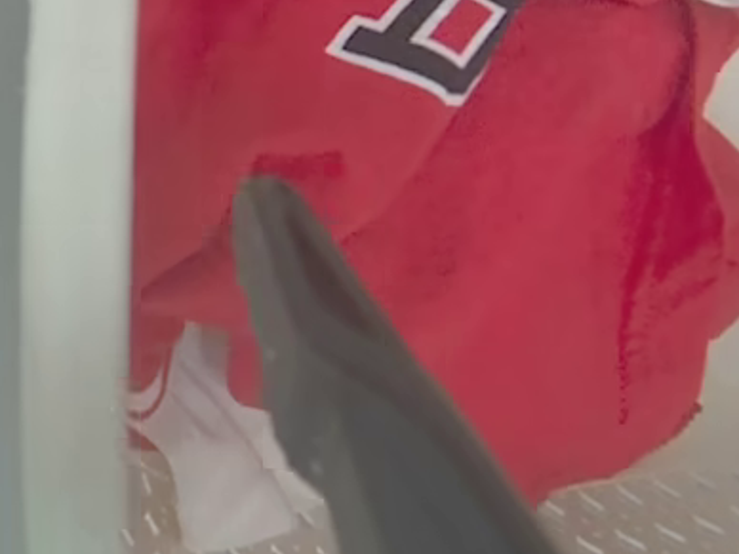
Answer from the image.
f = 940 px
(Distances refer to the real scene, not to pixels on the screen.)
Pixel (385, 240) lies at a distance from pixel (614, 229) of about 2 in.
Checking pixel (261, 0) against pixel (625, 444), the one with less depth is pixel (261, 0).
From where the picture was taken, pixel (614, 229) is about 9 in away.
Comparing how far pixel (379, 494) and pixel (418, 311) are from the camera, the nearer is pixel (379, 494).
